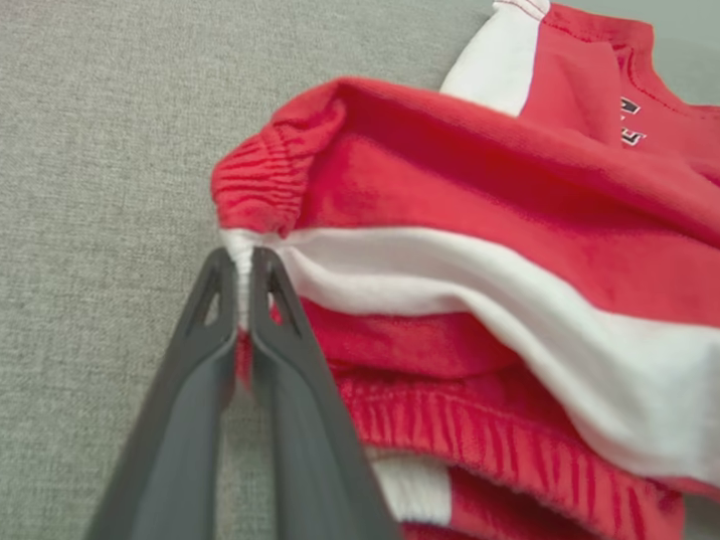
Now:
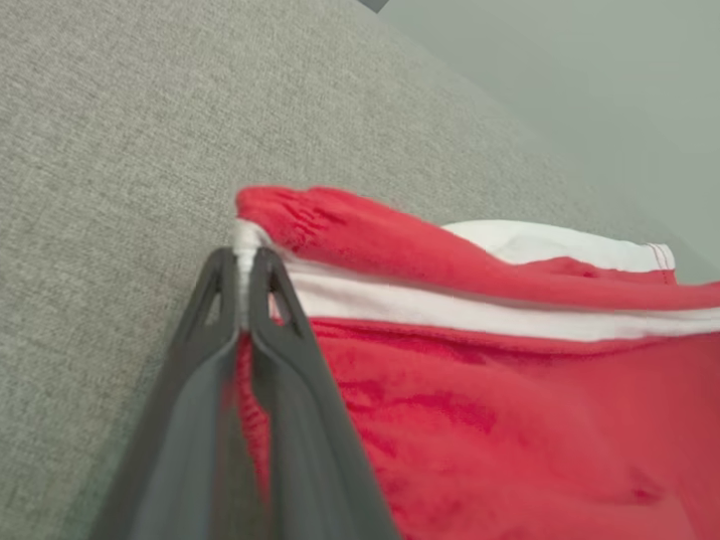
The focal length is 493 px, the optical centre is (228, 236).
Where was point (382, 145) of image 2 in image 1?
[386, 60]
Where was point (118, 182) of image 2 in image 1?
[173, 158]
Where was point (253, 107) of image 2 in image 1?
[261, 67]
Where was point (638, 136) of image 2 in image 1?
out of view
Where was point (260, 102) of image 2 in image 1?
[265, 61]
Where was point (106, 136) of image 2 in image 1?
[150, 128]
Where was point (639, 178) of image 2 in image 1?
[667, 19]
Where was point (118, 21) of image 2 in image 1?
[125, 41]
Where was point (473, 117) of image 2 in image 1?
[464, 11]
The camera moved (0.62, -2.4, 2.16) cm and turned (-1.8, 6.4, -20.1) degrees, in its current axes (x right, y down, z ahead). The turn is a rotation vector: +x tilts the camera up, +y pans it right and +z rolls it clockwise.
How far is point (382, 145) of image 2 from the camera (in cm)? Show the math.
Match in image 1: (386, 60)
Lens distortion: small
Corrected for the turn = (386, 60) rotated by (1.8, -6.4, 20.1) degrees = (381, 103)
Disparity in y = 103 - 145 = -42 px
Pixels from centre = 103 - 236 = -133 px
Depth = (focal length * move down - pixels from centre * move ahead) / disparity = (493 * (-2.4) - (-133) * 2.16) / (-42) = (-1183.2 - (-287.28)) / (-42) = -895.92 / (-42) = 21.3 cm
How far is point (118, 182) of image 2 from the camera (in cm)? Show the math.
Match in image 1: (173, 158)
Lens distortion: small
Corrected for the turn = (173, 158) rotated by (1.8, -6.4, 20.1) degrees = (151, 117)
Disparity in y = 117 - 182 = -65 px
Pixels from centre = 117 - 236 = -119 px
Depth = (focal length * move down - pixels from centre * move ahead) / disparity = (493 * (-2.4) - (-119) * 2.16) / (-65) = (-1183.2 - (-257.04)) / (-65) = -926.16 / (-65) = 14.2 cm
